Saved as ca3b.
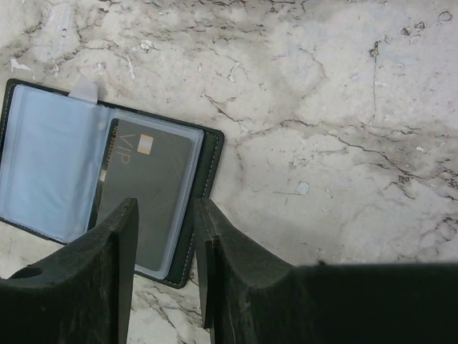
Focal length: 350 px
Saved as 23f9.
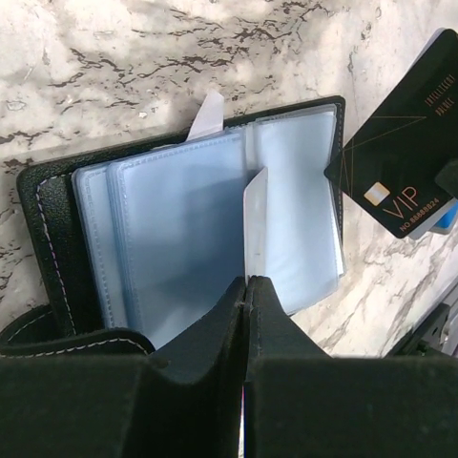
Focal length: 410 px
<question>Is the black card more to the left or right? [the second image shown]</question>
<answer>Right</answer>
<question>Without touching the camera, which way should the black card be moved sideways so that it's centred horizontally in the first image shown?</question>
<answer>Right</answer>
